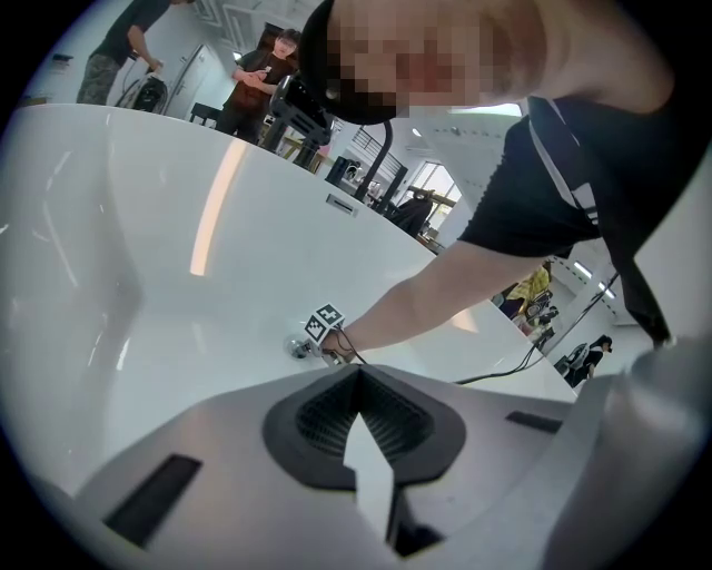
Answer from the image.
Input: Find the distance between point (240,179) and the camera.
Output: 31.5 centimeters
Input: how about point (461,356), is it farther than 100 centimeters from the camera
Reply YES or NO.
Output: NO
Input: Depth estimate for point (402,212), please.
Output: 152.2 centimeters
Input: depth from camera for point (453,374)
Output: 70.5 centimeters
